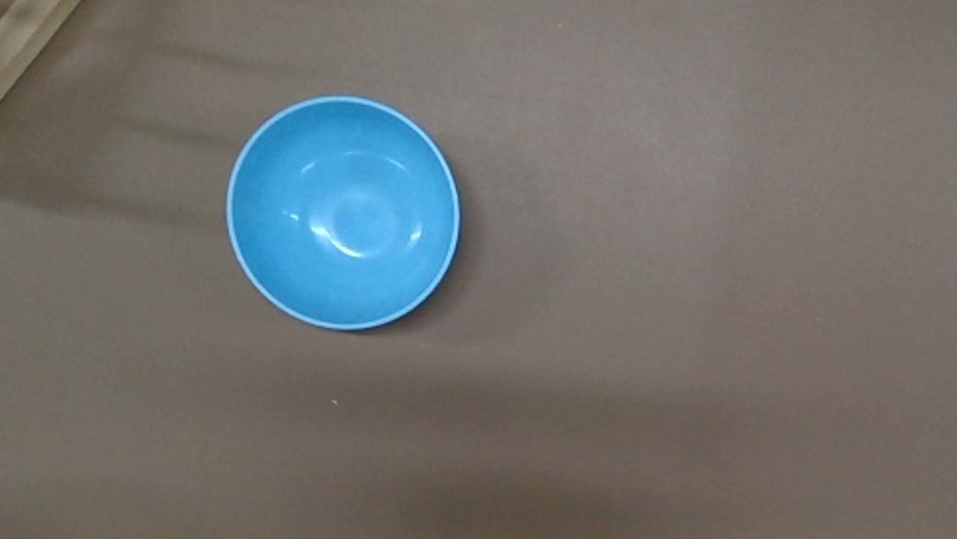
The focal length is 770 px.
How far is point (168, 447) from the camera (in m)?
0.509
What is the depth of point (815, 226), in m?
0.510
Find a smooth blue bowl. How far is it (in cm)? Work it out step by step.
Position in the image: (344, 212)
Edges: (259, 129), (426, 296)
Span in the image = √((426 − 259)² + (296 − 129)²) = 236 px
True span ≈ 13.3 cm
Depth = focal length × true span ÷ span in the image = 770 × 13.3 ÷ 236 = 43.4 cm
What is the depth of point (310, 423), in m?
0.511
